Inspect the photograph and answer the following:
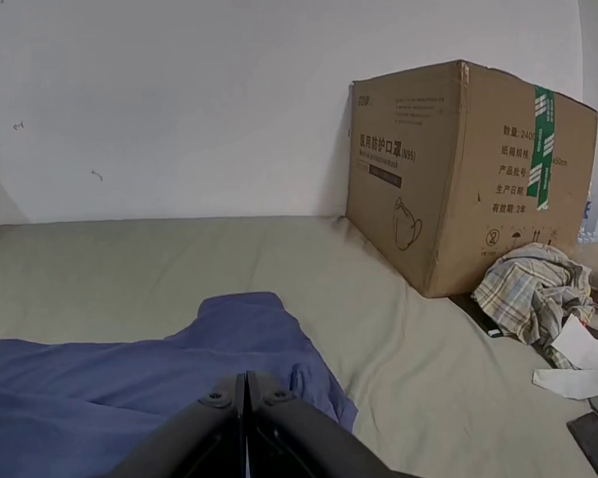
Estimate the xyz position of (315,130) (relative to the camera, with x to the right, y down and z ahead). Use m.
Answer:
(0.065, -0.375, 1.098)

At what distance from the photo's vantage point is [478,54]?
1.062 metres

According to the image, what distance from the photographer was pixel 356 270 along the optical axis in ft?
2.588

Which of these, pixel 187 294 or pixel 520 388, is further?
pixel 187 294

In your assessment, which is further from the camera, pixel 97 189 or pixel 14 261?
pixel 97 189

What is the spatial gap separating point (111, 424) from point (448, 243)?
0.662 m

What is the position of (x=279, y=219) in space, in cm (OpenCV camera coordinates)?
(-6.6, -6.9, 112.8)

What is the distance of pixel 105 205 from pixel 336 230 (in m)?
0.826

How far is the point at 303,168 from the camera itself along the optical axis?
44.78 inches

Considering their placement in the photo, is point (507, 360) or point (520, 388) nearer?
point (520, 388)

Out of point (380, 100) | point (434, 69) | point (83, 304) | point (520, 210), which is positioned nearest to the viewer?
point (83, 304)

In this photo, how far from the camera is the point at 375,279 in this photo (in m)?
0.744

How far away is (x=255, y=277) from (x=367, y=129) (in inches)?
23.31

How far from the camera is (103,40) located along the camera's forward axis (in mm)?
834

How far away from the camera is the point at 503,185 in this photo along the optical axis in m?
0.609

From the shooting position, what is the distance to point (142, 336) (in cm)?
48.4

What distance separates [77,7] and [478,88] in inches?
48.70

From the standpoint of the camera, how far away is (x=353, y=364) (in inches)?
18.53

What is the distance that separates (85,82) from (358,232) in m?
1.070

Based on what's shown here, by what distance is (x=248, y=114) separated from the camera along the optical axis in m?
1.032

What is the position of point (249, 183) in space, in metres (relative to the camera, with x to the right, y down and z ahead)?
(-0.171, -0.196, 1.117)

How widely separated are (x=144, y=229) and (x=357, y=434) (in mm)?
879

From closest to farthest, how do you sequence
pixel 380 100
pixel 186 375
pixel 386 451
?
pixel 386 451, pixel 186 375, pixel 380 100
